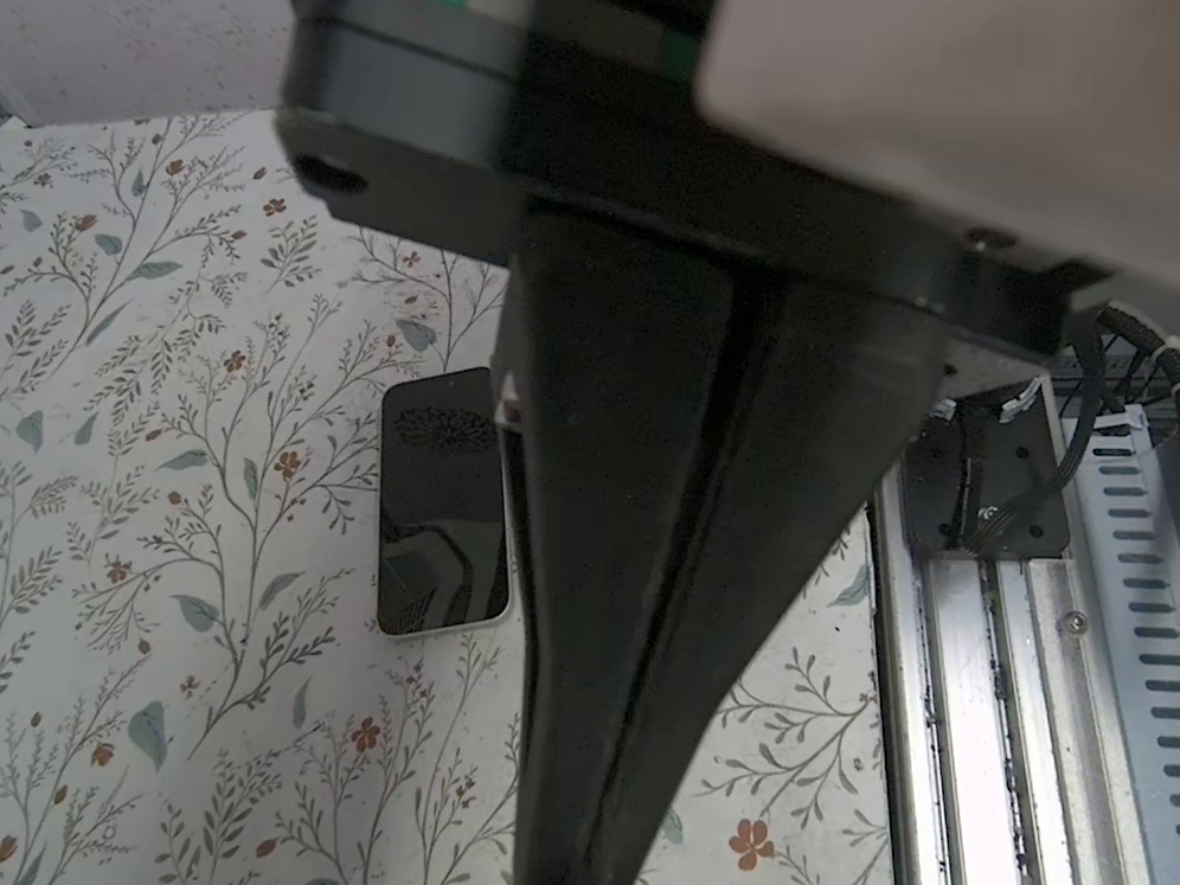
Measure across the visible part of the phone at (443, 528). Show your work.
Real size ≈ 13.9 cm
Edge pixels: (443, 376), (443, 628)
Size in pixels = 628 - 376 = 252 px
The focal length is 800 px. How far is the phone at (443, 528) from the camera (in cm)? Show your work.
Depth = focal length * real size / size in pixels = 800 * 13.9 / 252 = 44.1 cm
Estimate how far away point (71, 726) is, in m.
0.40
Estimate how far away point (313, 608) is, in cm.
41.2
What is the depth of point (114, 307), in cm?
53.4
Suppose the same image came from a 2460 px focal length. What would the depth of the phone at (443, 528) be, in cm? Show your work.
Depth = focal length * real size / size in pixels = 2460 * 13.9 / 252 = 135.7 cm
